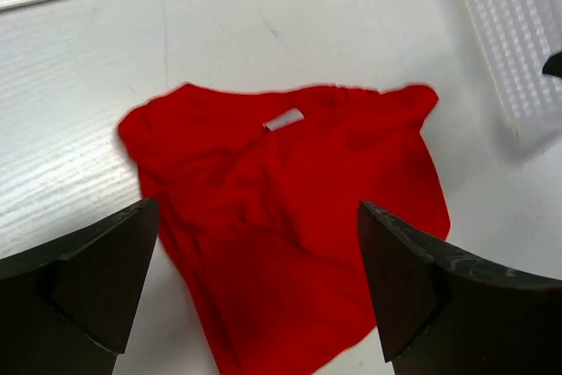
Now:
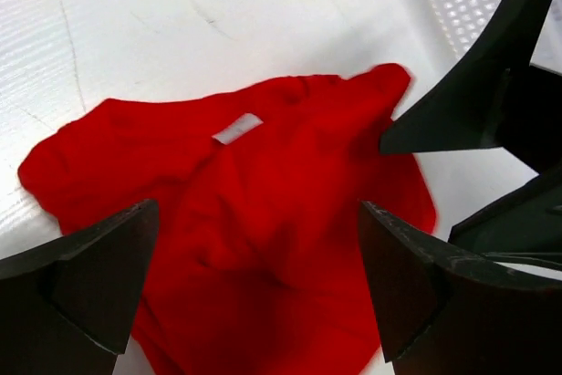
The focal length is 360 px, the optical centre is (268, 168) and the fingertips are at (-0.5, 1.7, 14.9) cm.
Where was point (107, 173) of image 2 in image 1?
[179, 139]
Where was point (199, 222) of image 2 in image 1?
[242, 186]
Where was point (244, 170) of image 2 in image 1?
[283, 151]
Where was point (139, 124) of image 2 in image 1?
[207, 105]
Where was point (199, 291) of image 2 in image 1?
[233, 240]
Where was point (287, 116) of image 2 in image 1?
[327, 116]
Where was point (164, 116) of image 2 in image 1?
[227, 102]
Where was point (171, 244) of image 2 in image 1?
[218, 200]
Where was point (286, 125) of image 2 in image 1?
[323, 121]
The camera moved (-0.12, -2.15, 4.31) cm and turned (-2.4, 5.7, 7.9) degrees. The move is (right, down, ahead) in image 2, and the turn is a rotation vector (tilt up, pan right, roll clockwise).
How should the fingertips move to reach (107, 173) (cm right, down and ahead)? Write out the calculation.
Match in image 1: (179, 139)
Lens distortion: small
With the camera's turn undone = (179, 139) rotated by (2.4, -5.7, -7.9) degrees = (135, 138)
Shift in y = 138 − 173 = -35 px
Pixels from centre = 138 − 168 = -30 px
Depth = (focal length × move down − pixels from centre × move ahead) / shift = (360 × (-2.15) − (-30) × 4.31) / (-35) = (-774 − (-129.3)) / (-35) = -644.7 / (-35) = 18.4 cm
Right of the camera = (x − centre x) × depth / focal length = (107 − 268) × 18.4 / 360 = -8.2 cm
Down from the camera = (y − centre y) × depth / focal length = (173 − 168) × 18.4 / 360 = 0.3 cm
Offset = (right, down, depth) − fingertips = (-8.2, 0.3, 18.4) − (-0.5, 1.7, 14.9) = (-7.7, -1.4, 3.5) cm
Between the fingers? no
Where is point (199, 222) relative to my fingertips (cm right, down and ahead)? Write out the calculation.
Match in image 1: (242, 186)
Lens distortion: small
With the camera's turn undone = (242, 186) rotated by (2.4, -5.7, -7.9) degrees = (208, 177)
Shift in y = 177 − 222 = -45 px
Pixels from centre = 177 − 168 = 9 px
Depth = (focal length × move down − pixels from centre × move ahead) / shift = (360 × (-2.15) − 9 × 4.31) / (-45) = (-774 − 38.79) / (-45) = -812.79 / (-45) = 18.1 cm
Right of the camera = (x − centre x) × depth / focal length = (199 − 268) × 18.1 / 360 = -3.5 cm
Down from the camera = (y − centre y) × depth / focal length = (222 − 168) × 18.1 / 360 = 2.7 cm
Offset = (right, down, depth) − fingertips = (-3.5, 2.7, 18.1) − (-0.5, 1.7, 14.9) = (-3.0, 1.0, 3.2) cm
Between the fingers? no
